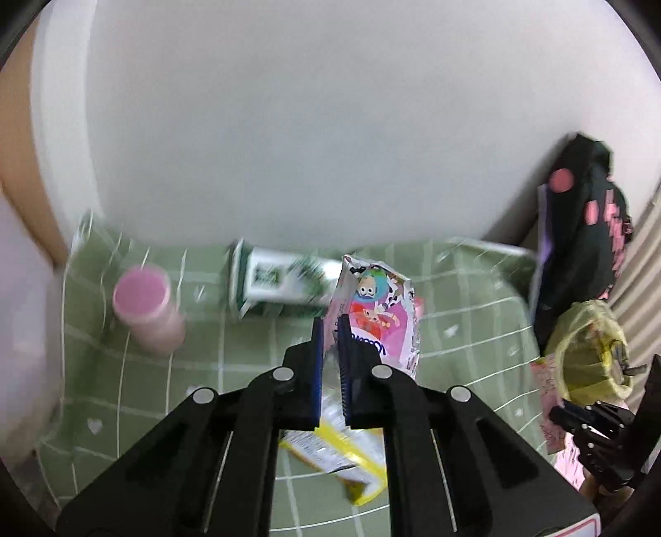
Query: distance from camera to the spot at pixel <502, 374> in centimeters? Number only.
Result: 26.1
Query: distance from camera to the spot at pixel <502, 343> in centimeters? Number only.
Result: 27.0
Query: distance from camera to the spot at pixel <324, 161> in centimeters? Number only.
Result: 21.3
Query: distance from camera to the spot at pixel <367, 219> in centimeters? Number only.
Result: 27.3
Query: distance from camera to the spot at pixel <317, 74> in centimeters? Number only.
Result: 15.3
